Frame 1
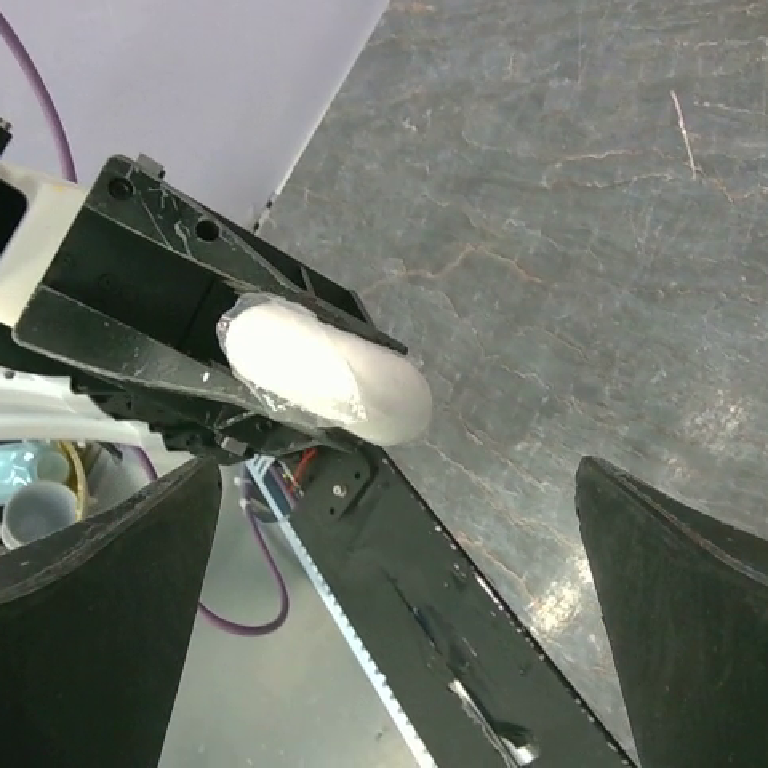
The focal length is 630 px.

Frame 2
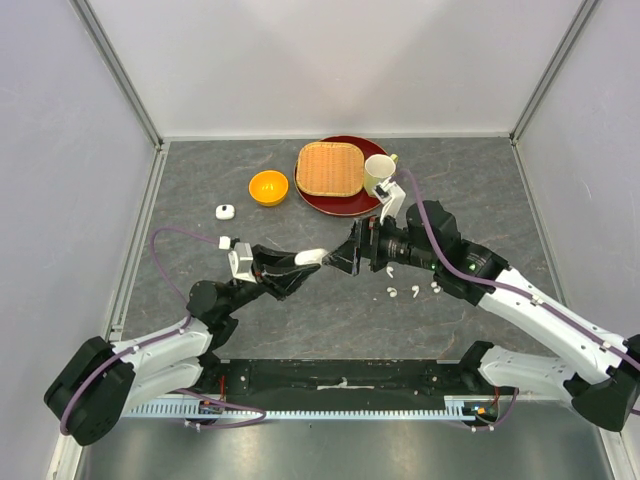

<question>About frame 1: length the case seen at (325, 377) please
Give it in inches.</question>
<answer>About 2.7 in</answer>
